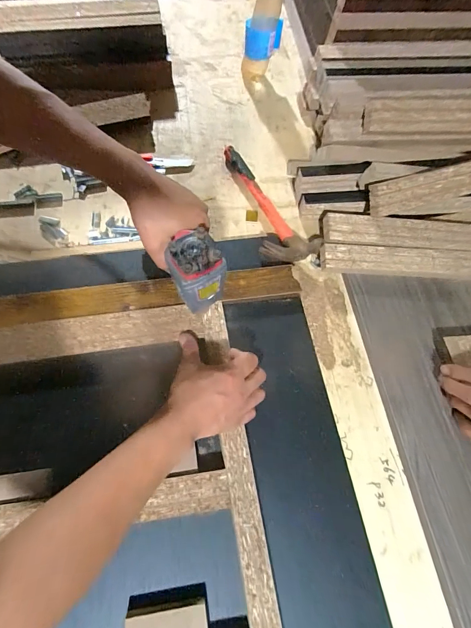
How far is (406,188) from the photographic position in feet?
1.61

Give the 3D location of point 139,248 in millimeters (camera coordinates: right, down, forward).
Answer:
(-154, -105, 476)

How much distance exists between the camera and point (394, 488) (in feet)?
1.39

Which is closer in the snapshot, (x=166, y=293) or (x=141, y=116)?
(x=166, y=293)

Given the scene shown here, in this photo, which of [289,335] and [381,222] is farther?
[381,222]

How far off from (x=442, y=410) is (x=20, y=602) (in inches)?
18.76

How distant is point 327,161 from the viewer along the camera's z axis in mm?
534

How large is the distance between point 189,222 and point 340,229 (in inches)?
10.92

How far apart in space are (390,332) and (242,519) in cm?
32.1

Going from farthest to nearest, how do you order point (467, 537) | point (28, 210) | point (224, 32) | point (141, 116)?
point (224, 32) → point (141, 116) → point (28, 210) → point (467, 537)

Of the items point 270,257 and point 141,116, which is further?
point 141,116

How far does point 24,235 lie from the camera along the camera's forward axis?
0.47m

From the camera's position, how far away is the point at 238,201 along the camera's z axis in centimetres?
54.7

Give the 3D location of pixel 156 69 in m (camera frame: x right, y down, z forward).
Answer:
(-0.163, -0.491, 0.599)

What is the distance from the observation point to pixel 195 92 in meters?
0.63

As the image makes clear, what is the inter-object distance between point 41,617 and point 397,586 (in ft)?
1.22

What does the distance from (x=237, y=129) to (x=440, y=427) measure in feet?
1.93

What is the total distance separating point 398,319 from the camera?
49.6cm

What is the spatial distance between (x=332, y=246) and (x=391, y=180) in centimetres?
12.9

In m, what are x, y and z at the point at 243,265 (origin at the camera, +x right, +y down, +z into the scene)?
(0.008, -0.079, 0.494)

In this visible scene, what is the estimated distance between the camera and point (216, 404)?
13.71 inches

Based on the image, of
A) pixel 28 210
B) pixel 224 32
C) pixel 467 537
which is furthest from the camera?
pixel 224 32

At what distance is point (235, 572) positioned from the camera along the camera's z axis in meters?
0.42
